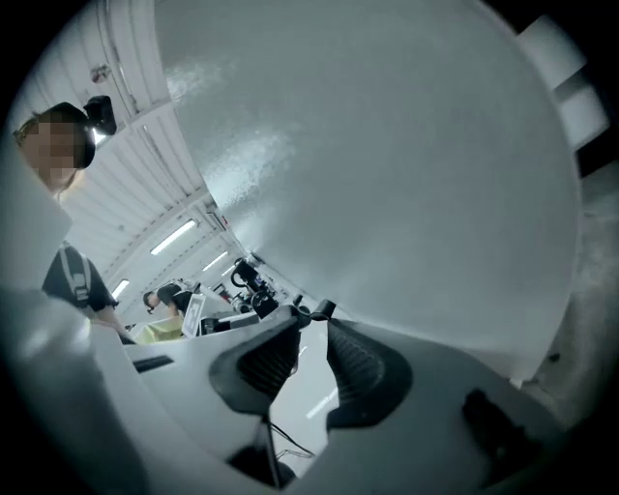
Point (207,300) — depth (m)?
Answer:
Around 0.17 m
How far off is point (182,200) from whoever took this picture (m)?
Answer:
Around 2.34 m
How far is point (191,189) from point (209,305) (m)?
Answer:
Around 3.39 m
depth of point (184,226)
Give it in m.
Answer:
Around 2.59 m
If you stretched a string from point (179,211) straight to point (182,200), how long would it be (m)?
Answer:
Around 0.24 m
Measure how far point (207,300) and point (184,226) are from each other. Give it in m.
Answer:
Around 3.64 m
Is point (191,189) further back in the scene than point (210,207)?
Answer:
Nope
